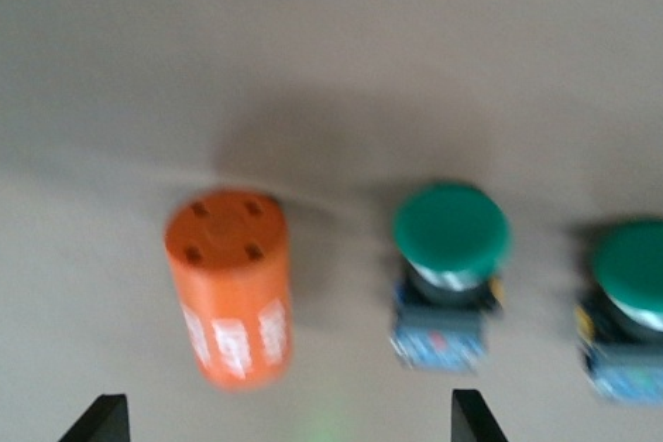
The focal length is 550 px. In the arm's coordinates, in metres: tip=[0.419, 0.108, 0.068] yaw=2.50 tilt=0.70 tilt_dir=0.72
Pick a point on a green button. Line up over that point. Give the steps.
Green button: pixel (653, 267)
Where the gripper would land: (333, 223)
Offset right in the picture ≈ 0.111 m
Offset up in the picture ≈ 0.015 m, after correcting for the viewing angle (in raw pixels, the point is below the landing spot)
Picture right, in the arm's axes = (cos(yaw), sin(yaw)) = (cos(2.50), sin(2.50)) = (-0.801, 0.598)
Picture up, in the arm's axes = (-sin(yaw), cos(yaw)) = (-0.598, -0.801)
Move = offset right × picture right + offset up × picture up = 0.111 × (-0.801, 0.598) + 0.015 × (-0.598, -0.801) = (-0.098, 0.054) m
New position = tip + move = (0.419, 0.108) + (-0.098, 0.054) = (0.321, 0.162) m
Length of the move = √((-0.098)² + 0.054²) = 0.112 m
Lined up to begin with (within 0.02 m)? 0.112 ≥ 0.02, so no
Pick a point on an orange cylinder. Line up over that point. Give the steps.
Orange cylinder: pixel (227, 239)
Where the gripper would land: (333, 223)
Offset right in the picture ≈ -0.036 m
Offset up in the picture ≈ 0.011 m, after correcting for the viewing angle (in raw pixels, the point is below the landing spot)
Picture right, in the arm's axes = (cos(yaw), sin(yaw)) = (cos(2.50), sin(2.50)) = (-0.801, 0.598)
Picture up, in the arm's axes = (-sin(yaw), cos(yaw)) = (-0.598, -0.801)
Move = offset right × picture right + offset up × picture up = -0.036 × (-0.801, 0.598) + 0.011 × (-0.598, -0.801) = (0.022, -0.030) m
New position = tip + move = (0.419, 0.108) + (0.022, -0.030) = (0.441, 0.078) m
Length of the move = √(0.022² + (-0.030)²) = 0.037 m
Lined up to begin with (within 0.02 m)? 0.037 ≥ 0.02, so no
